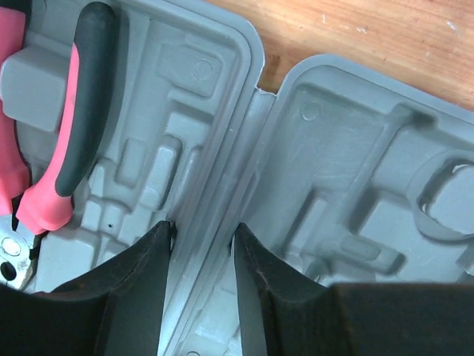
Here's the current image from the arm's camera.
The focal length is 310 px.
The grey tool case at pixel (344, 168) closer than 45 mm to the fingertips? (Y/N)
N
